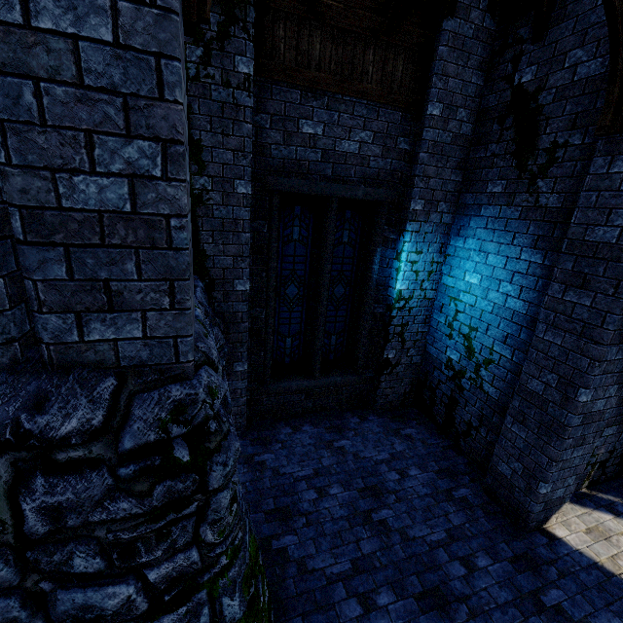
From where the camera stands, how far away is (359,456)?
225 inches

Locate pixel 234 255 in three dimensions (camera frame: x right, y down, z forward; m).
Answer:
(-1.21, -0.87, 4.86)

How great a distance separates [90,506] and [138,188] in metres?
1.88

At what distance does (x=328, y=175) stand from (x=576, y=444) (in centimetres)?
529

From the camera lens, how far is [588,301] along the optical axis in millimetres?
3727

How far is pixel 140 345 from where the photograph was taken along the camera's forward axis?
6.36 feet

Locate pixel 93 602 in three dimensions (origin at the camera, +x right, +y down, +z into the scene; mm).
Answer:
(-1374, 1836, 1968)

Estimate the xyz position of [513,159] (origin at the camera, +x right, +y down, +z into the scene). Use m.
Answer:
(3.16, -2.38, 4.87)

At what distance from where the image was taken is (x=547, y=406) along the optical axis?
4195mm

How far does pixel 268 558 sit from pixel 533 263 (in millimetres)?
5473

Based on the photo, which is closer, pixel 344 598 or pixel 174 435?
pixel 174 435

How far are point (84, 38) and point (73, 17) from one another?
77 millimetres

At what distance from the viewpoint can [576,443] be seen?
4.15 metres

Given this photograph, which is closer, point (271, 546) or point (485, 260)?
point (271, 546)

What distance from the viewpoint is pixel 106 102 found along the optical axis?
4.94 ft

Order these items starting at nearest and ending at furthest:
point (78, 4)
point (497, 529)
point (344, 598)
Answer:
point (78, 4)
point (344, 598)
point (497, 529)

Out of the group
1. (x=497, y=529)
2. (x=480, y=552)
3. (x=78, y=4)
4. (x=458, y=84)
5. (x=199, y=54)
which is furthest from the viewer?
(x=458, y=84)

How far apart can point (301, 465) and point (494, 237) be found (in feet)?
16.7

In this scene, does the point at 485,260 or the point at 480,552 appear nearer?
the point at 480,552

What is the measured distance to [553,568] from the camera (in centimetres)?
413

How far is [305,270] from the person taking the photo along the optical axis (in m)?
6.00

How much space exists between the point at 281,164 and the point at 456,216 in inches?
136

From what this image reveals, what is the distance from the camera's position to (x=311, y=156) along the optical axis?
5.00 meters
